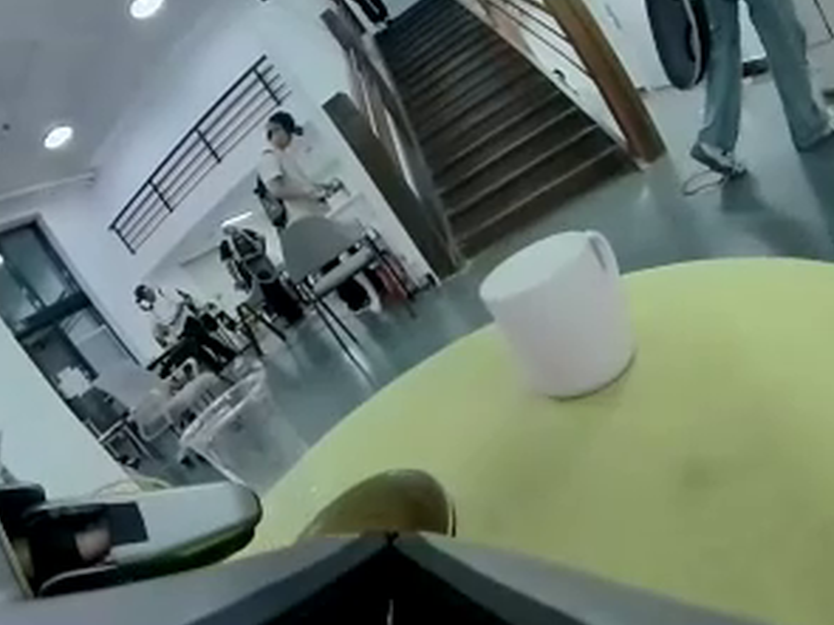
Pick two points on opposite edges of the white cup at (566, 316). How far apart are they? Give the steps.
Real size ≈ 8.4 cm
Endpoints: (510, 347), (619, 287)
Size in pixels = √((619 − 510)² + (347 − 287)²) = 124 px
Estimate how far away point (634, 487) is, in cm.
19.4
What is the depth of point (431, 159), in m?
3.272
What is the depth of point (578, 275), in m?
0.250
